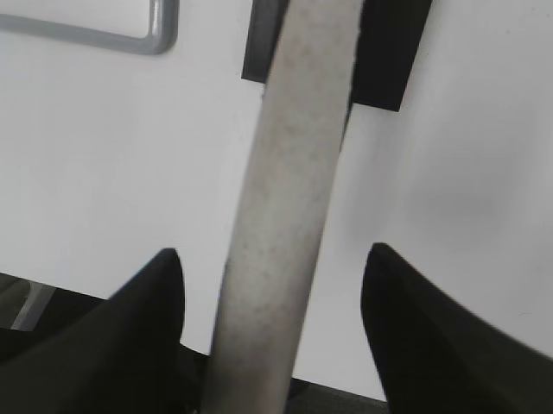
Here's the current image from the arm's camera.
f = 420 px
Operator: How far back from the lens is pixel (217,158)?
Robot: From the look of it, pixel (217,158) is 22.7 cm from the camera.
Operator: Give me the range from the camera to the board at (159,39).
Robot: From the lens, the board at (159,39) is about 20.1 cm away.
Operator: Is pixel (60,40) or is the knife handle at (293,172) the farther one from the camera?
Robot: Comparing pixel (60,40) with the knife handle at (293,172), the object at greater depth is pixel (60,40).
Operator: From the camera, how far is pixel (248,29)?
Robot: The camera sees pixel (248,29) at a depth of 20.0 cm.
